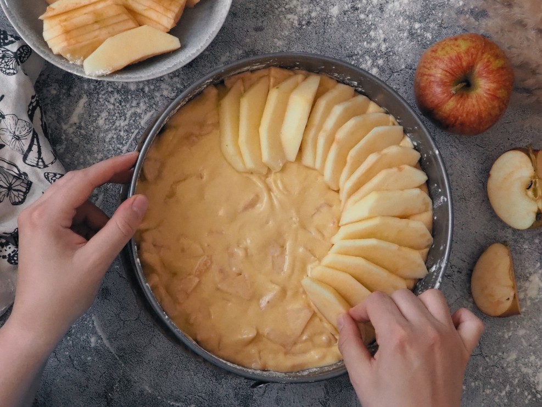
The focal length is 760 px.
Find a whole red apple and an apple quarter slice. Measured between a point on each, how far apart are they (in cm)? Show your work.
Whole red apple: at (463, 83), depth ≈ 60.6 cm
Apple quarter slice: at (384, 256), depth ≈ 57.5 cm
Gap across the image ≈ 15.2 cm
Depth gap = 60.6 − 57.5 = 3.1 cm
Distance = √(gap across the image² + depth gap²) = √(15.2² + 3.1²) = 15.5 cm
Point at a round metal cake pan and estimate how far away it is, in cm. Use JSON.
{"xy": [359, 86], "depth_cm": 61.3}
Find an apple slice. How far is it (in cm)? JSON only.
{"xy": [387, 231], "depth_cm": 57.5}
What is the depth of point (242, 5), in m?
0.644
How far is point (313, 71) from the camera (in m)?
0.614
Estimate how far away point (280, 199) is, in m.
0.595
